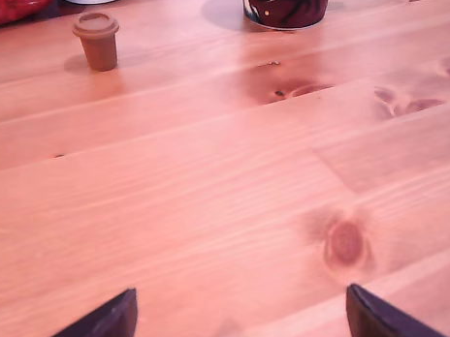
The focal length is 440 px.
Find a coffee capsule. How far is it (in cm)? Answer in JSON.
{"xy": [98, 41], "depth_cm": 28.7}
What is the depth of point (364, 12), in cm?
37.8
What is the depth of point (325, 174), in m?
0.234
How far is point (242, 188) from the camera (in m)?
0.227
